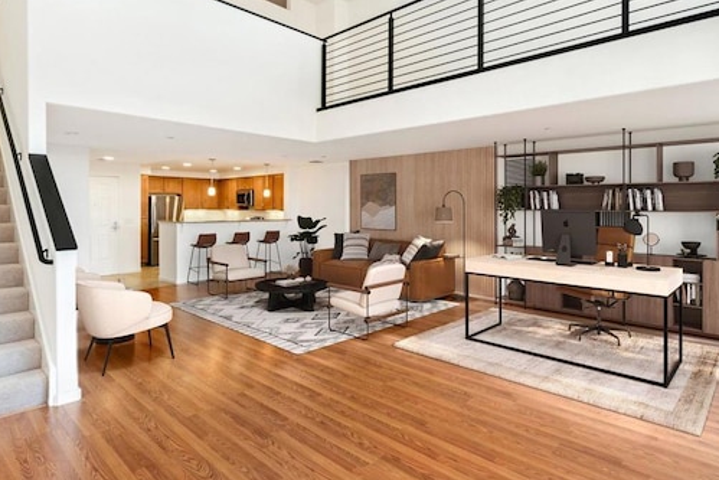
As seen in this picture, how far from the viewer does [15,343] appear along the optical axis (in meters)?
3.76

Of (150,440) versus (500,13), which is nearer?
(150,440)

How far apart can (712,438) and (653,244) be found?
10.8 feet

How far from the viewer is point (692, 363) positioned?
4137 mm

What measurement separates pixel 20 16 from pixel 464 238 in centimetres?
637

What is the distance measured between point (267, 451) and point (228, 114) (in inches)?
161

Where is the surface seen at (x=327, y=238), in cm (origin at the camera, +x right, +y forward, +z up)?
(-73, 1039, 5)

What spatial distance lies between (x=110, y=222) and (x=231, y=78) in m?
6.07

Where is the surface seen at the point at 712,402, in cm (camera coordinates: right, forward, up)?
(277, 335, -127)

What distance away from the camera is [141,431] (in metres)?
3.10

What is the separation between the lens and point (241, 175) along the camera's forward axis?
13.1 metres

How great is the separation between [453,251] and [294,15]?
5.41 metres

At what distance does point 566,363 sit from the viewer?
13.8 ft

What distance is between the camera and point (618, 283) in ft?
12.5

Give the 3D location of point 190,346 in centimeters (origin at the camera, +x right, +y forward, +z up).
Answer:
(-185, 496, -117)

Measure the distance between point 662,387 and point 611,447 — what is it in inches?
48.6

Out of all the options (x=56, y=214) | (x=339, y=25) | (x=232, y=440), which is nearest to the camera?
(x=232, y=440)

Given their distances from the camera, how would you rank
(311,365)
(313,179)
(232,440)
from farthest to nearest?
(313,179) → (311,365) → (232,440)

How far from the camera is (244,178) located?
1315 centimetres

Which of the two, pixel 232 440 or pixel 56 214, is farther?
pixel 56 214

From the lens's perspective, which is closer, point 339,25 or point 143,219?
point 339,25

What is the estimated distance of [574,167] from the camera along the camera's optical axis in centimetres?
633

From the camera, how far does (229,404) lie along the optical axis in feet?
11.5
